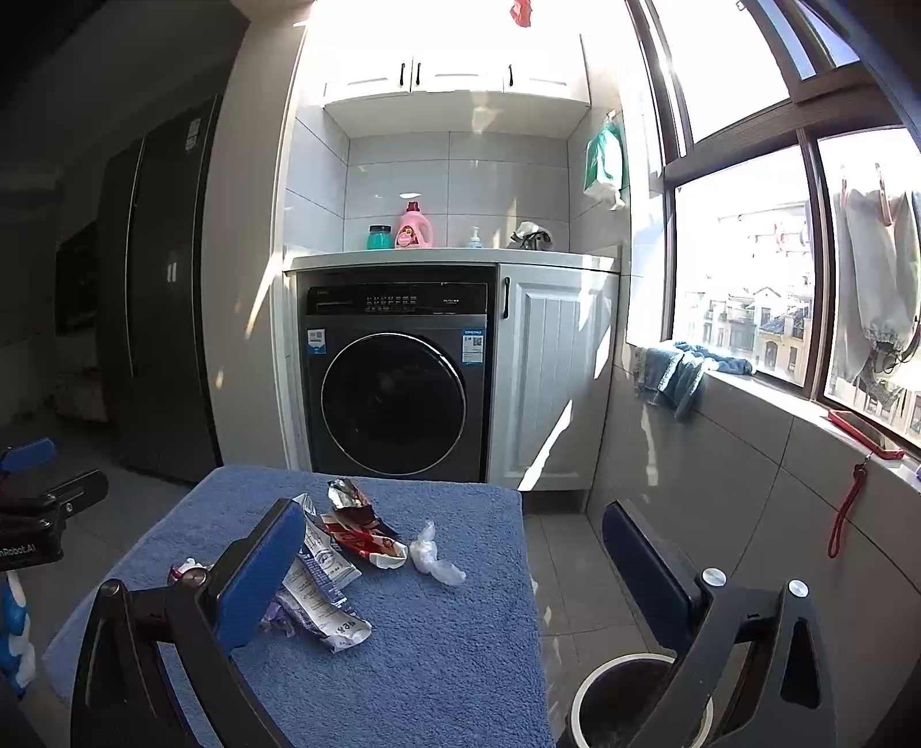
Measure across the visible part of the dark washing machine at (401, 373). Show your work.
True span ≈ 62.6 cm
Opposite edges: (303, 371), (490, 375)
Span in pixels = √((490 − 303)² + (375 − 371)²) = 187 px
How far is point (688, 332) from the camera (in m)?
0.89
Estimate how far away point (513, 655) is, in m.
0.29
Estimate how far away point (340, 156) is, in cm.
136.1
